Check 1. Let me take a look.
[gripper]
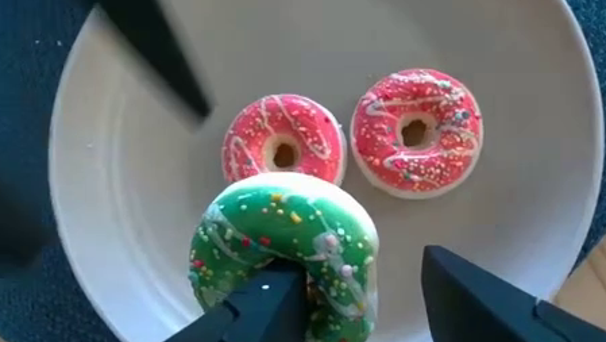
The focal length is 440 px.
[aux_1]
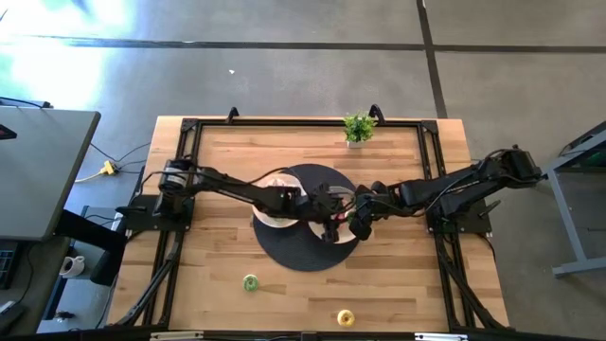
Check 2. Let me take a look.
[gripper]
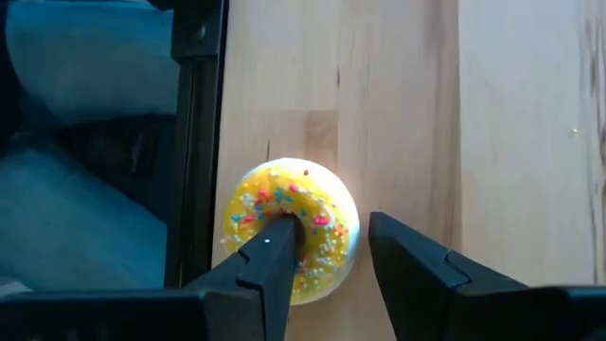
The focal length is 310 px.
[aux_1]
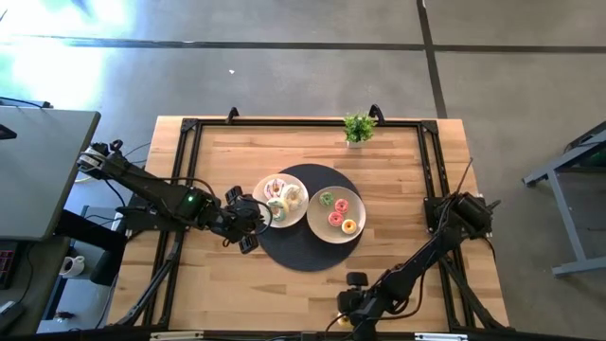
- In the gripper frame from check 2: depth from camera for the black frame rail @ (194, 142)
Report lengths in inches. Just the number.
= 4.8
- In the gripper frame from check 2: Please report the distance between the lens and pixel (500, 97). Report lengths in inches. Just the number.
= 4.0
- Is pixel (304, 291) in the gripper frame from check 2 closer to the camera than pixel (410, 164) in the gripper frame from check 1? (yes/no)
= yes
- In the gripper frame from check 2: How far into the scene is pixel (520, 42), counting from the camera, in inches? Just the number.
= 4.0
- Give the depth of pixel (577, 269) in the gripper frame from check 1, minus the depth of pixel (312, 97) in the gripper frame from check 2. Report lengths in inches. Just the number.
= 1.7
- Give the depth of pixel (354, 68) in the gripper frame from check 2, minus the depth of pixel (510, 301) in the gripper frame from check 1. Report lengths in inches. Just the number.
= 1.8
